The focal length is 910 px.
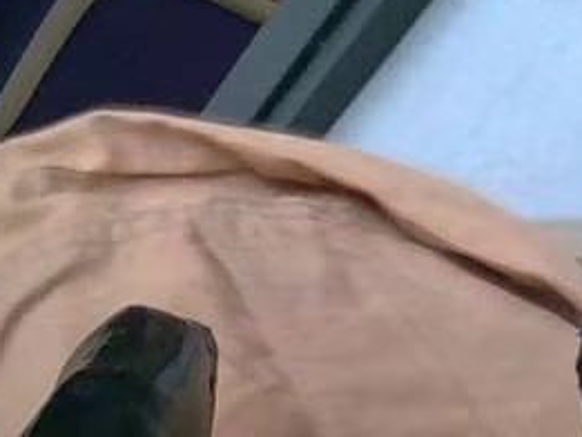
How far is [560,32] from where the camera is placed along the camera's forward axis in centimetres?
67.6

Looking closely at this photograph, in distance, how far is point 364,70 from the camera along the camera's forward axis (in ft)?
2.430

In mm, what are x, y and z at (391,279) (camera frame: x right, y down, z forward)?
(19, 11, 168)

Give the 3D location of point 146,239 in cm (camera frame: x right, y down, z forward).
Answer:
(-2.8, 0.4, 17.6)

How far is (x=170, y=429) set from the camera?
7.6 centimetres

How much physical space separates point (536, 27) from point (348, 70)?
0.491 feet

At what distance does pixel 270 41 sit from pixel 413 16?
0.392 feet

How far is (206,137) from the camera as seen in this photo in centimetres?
18.7

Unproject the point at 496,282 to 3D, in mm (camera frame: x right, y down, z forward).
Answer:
(40, 13, 177)

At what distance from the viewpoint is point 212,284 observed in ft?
0.540

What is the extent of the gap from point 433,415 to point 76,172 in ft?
0.300

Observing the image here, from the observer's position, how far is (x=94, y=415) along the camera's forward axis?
7.2 centimetres

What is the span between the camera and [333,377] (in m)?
0.148

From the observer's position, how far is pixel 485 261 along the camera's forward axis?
0.178m

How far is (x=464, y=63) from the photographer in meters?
0.724
